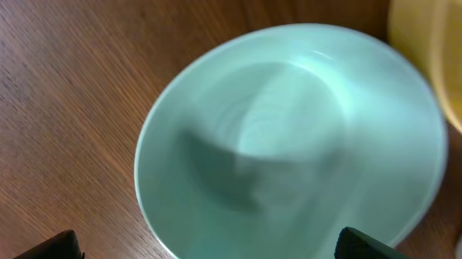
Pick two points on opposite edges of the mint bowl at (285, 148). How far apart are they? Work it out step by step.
True size ≈ 12.4 cm
Opposite edges: (153, 233), (424, 80)
Apparent size = √((424 − 153)² + (233 − 80)²) = 311 px
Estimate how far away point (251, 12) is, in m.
0.126
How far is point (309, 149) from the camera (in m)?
0.153
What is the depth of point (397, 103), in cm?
11.4
